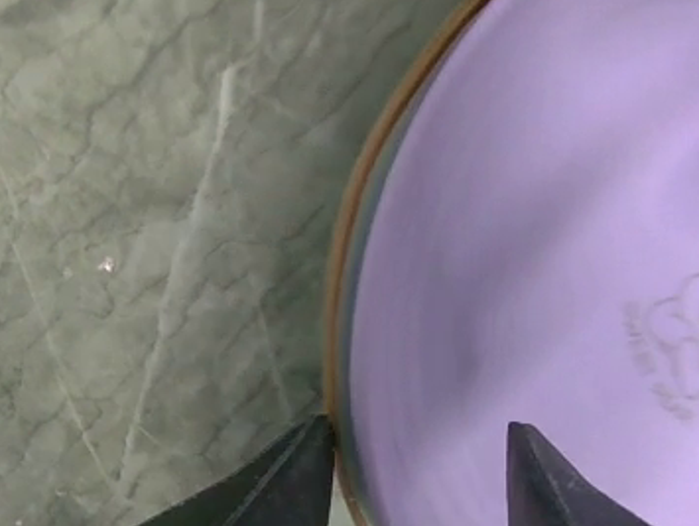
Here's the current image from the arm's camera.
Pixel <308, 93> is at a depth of 16.8 cm.
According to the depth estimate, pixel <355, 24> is 16.8 cm from the camera.
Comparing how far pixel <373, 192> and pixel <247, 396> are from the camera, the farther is pixel <247, 396>.
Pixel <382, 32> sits 17.0 cm from the camera.
